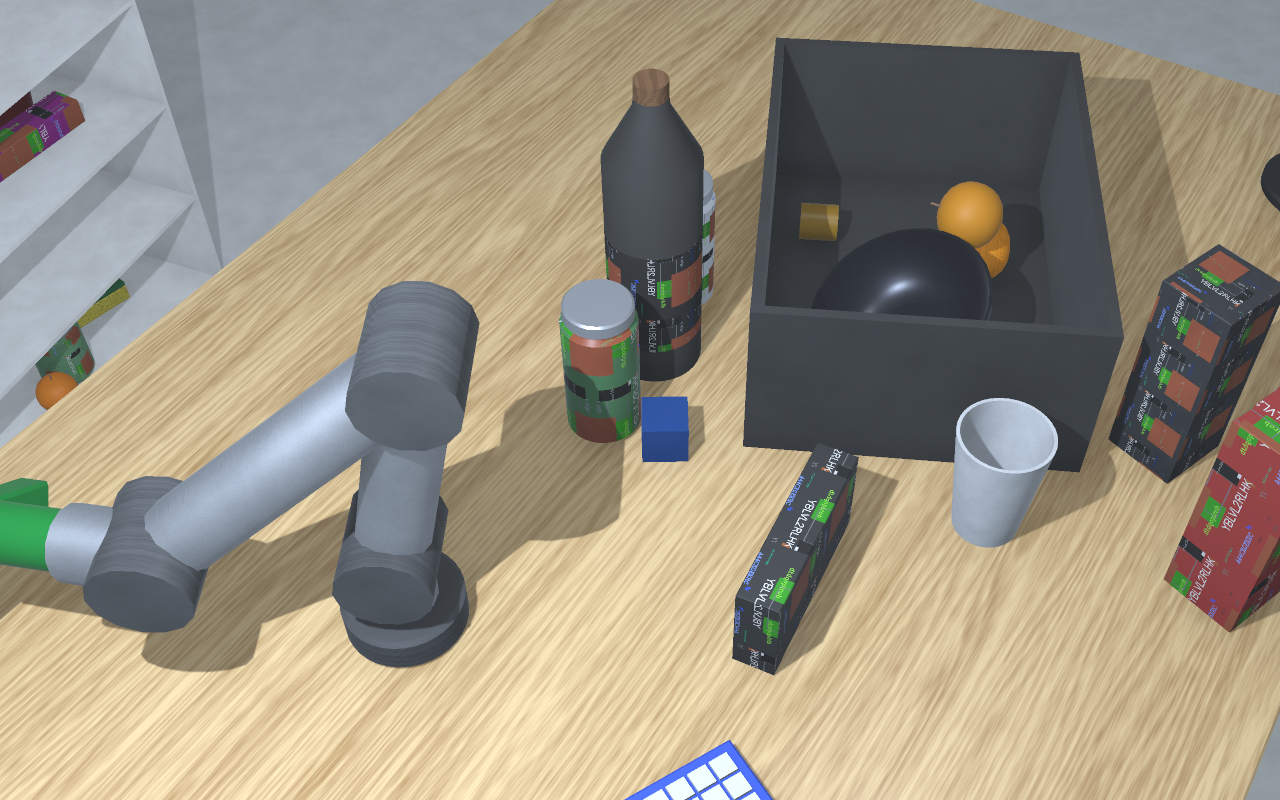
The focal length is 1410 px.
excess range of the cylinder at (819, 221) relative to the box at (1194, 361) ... 29 cm.
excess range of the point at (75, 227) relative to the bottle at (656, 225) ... 96 cm.
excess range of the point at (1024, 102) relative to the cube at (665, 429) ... 19 cm.
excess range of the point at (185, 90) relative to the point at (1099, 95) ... 108 cm.
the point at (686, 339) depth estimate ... 132 cm.
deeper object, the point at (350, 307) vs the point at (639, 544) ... The point at (350, 307).
